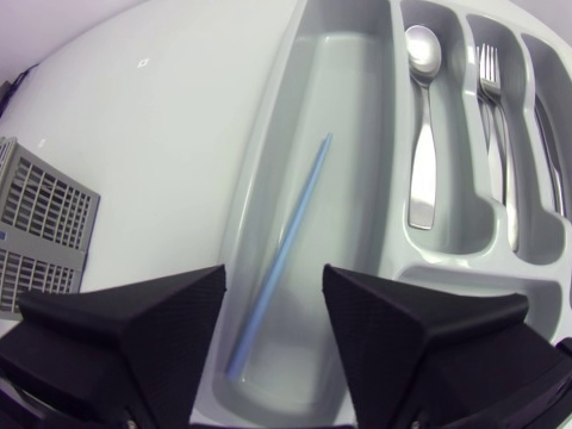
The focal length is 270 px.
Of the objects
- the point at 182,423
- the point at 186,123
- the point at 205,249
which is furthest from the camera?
the point at 186,123

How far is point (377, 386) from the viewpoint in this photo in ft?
0.222

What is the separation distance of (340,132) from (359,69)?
76 millimetres

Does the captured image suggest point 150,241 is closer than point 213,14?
Yes

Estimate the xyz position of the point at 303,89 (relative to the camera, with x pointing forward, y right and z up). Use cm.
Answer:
(20.5, 1.5, 10.2)

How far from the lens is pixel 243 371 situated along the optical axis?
158mm

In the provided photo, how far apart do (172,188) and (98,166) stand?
0.122m

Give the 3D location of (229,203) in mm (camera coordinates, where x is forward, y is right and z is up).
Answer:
(202, -43, 8)

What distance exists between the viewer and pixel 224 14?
0.972ft

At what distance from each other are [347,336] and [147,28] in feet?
1.679

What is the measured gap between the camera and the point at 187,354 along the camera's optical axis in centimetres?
7.9

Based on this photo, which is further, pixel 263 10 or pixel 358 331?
pixel 263 10

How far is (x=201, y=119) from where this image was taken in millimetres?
235

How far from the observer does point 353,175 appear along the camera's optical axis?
18.8cm

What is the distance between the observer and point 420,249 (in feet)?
0.402

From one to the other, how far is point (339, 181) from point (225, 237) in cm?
9.0

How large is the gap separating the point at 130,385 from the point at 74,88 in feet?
1.702

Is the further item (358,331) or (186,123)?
(186,123)

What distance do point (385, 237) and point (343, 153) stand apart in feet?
0.290

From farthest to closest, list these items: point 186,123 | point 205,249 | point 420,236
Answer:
1. point 186,123
2. point 205,249
3. point 420,236

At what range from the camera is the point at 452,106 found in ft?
0.606

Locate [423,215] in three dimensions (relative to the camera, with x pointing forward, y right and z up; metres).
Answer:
(0.168, 0.094, -0.001)

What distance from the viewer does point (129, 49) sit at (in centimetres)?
32.5
